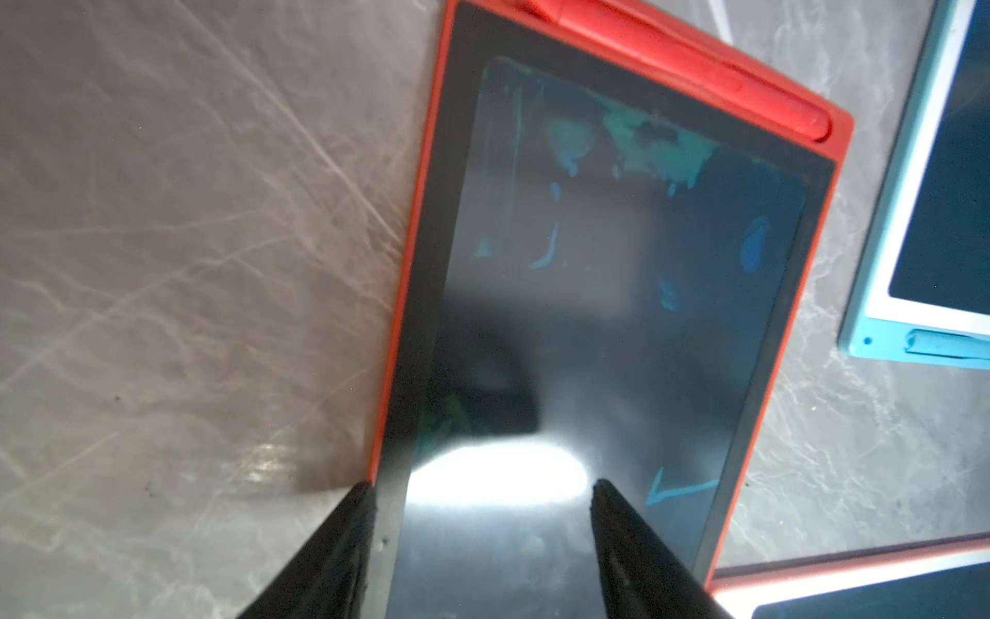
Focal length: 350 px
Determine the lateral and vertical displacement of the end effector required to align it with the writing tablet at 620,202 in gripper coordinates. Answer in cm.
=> Right 4.1 cm / up 6.6 cm
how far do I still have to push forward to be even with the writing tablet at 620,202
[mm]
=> 45 mm
